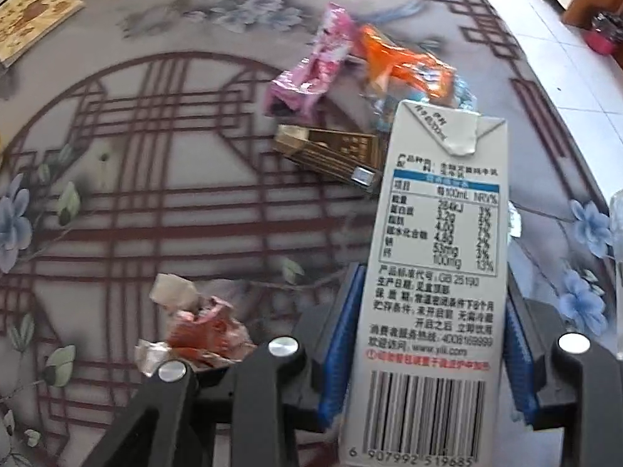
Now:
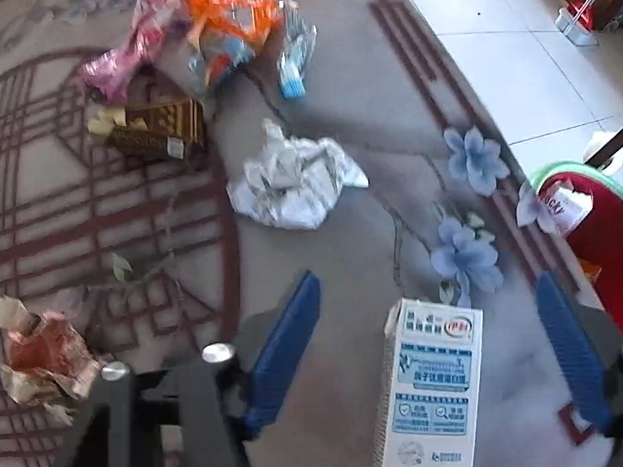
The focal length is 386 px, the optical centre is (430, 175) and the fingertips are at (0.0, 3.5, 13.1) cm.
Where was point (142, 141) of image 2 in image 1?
[331, 163]
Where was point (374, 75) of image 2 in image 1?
[517, 143]
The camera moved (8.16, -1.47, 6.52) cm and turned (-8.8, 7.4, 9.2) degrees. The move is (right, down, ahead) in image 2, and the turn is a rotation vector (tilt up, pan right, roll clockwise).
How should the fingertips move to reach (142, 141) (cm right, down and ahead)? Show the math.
Match in image 1: (331, 163)
Lens distortion: too large to triangulate
Depth ≈ 21.7 cm
Right of the camera ≈ -20.4 cm
Down from the camera ≈ -2.4 cm
Offset = (right, down, depth) - fingertips = (-20.4, -2.4, 21.7) - (0.0, 3.5, 13.1) = (-20.4, -5.9, 8.6) cm
Is that point where the fingertips would close? no
